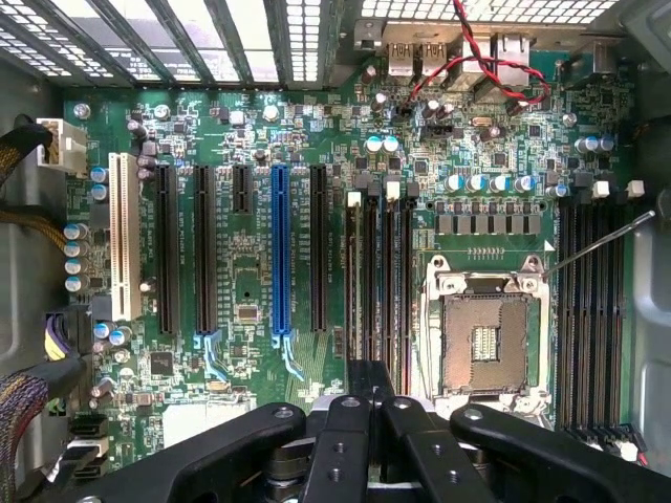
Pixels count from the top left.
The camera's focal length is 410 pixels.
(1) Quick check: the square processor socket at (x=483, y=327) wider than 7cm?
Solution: No
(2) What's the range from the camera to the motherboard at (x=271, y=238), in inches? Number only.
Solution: 9.0
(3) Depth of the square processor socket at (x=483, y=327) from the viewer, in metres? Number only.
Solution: 0.237
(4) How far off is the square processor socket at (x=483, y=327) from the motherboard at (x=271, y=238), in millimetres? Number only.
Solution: 131
